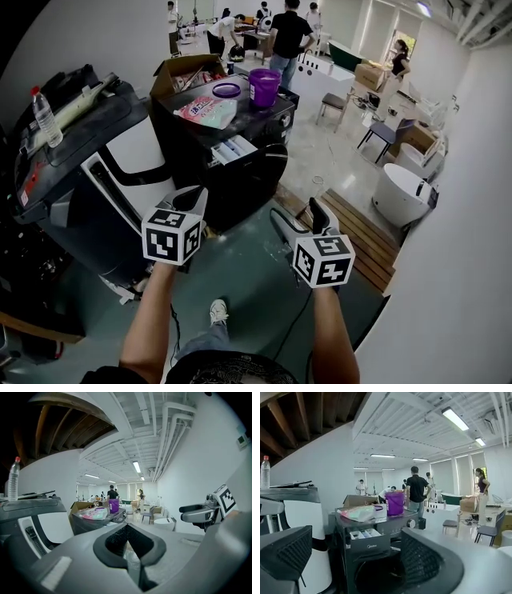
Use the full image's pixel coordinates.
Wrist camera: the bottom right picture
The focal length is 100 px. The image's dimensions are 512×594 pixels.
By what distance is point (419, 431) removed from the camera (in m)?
2.883

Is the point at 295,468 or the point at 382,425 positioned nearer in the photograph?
the point at 295,468

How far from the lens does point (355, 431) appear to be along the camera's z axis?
203.9 centimetres

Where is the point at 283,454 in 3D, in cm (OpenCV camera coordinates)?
(-166.9, -60.2, 110.4)

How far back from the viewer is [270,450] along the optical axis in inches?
31.36

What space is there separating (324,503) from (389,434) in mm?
2695

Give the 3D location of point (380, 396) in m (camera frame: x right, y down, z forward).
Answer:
(0.010, -1.380, 1.148)

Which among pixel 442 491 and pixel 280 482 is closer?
pixel 280 482

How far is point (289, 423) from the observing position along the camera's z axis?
749mm

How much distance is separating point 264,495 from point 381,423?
8.840 ft

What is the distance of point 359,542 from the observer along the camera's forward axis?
17.73 inches

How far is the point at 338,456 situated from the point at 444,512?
9.869 feet

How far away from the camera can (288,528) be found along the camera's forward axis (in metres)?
0.424

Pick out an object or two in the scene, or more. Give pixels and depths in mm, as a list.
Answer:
- open drawer (363,533): 594 mm
- washing machine (374,569): 603 mm

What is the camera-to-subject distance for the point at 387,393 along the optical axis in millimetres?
1104

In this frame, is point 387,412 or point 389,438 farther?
point 389,438

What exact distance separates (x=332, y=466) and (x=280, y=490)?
4.624ft

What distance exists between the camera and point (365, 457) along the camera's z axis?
443.2 cm
